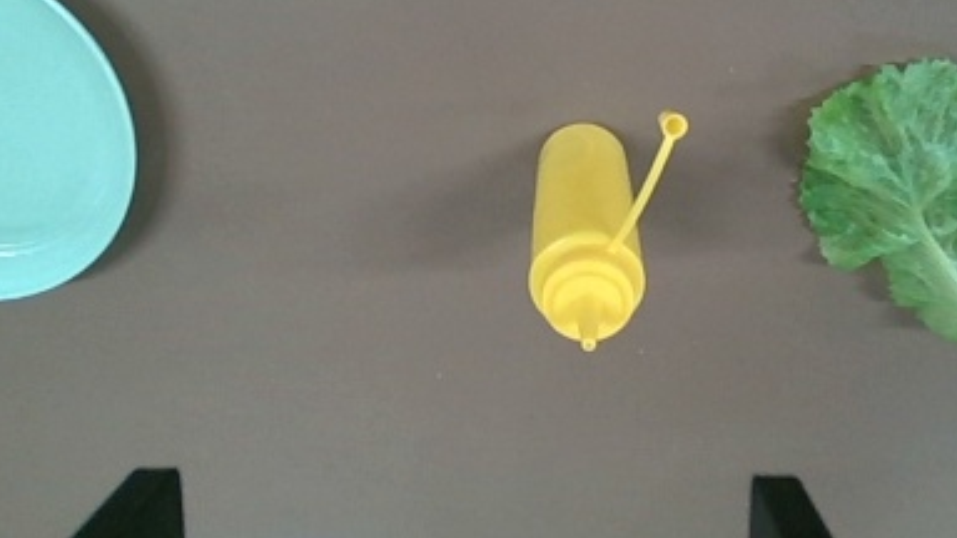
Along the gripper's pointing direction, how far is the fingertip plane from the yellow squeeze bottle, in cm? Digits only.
21.7
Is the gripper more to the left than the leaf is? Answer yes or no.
yes
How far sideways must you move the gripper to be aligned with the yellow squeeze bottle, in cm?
right: 3.2
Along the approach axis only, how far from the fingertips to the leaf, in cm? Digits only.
33.7
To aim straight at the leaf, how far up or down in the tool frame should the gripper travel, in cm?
up: 1.3
